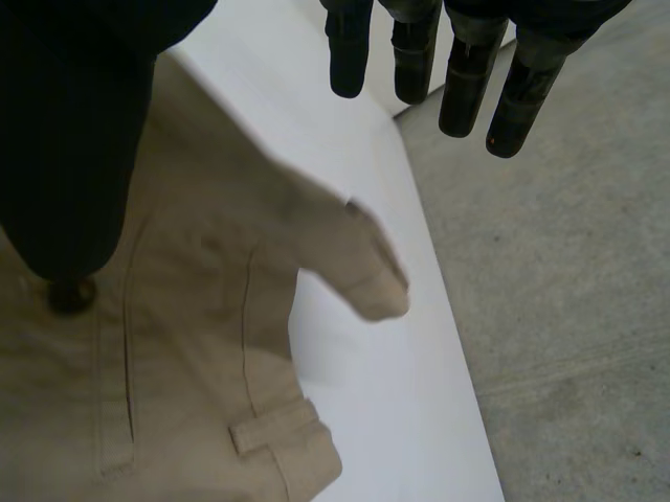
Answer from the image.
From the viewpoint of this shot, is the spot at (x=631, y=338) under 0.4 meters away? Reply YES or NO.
NO

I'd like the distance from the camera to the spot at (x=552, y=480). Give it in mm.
The depth is 472 millimeters.

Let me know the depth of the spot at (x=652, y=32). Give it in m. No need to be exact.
Estimated at 0.61 meters.

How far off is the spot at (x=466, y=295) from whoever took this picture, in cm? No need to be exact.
63 centimeters from the camera.

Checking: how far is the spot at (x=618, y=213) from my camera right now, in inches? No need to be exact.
The depth is 21 inches.

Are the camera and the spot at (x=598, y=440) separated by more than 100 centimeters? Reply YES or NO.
NO

